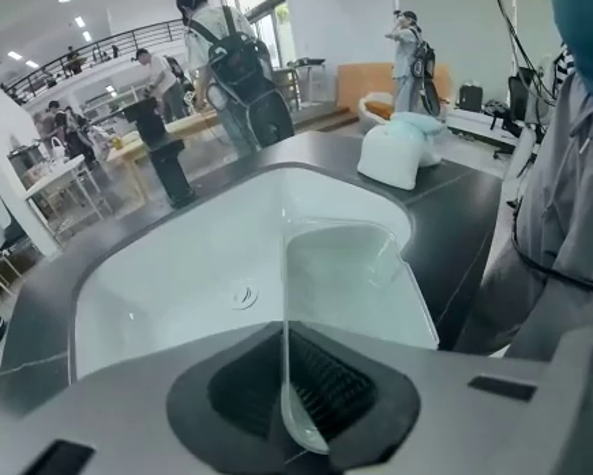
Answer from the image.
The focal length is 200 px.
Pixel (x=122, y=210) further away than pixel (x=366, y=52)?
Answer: no
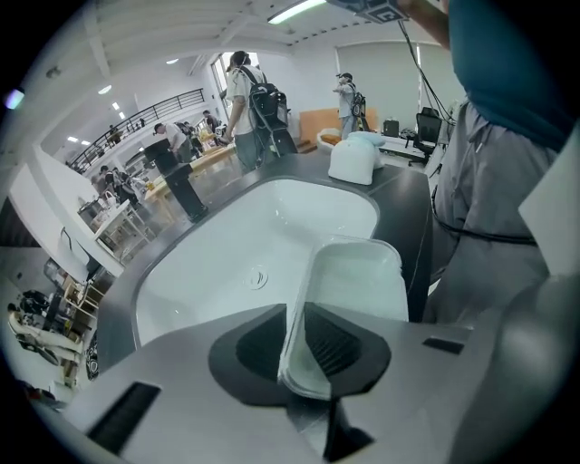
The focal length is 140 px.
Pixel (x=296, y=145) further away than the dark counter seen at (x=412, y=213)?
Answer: yes
